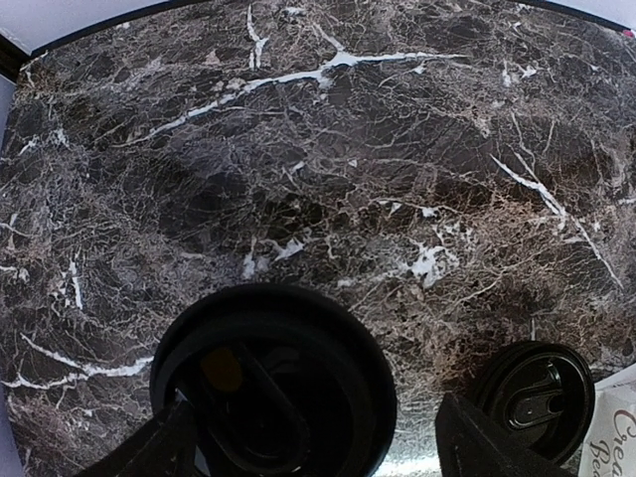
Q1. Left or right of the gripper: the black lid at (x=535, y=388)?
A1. right

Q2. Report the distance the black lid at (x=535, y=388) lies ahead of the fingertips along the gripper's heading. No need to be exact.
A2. 6 centimetres

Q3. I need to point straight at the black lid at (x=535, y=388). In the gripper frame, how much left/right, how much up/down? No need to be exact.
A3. right by 15 centimetres, then down by 7 centimetres

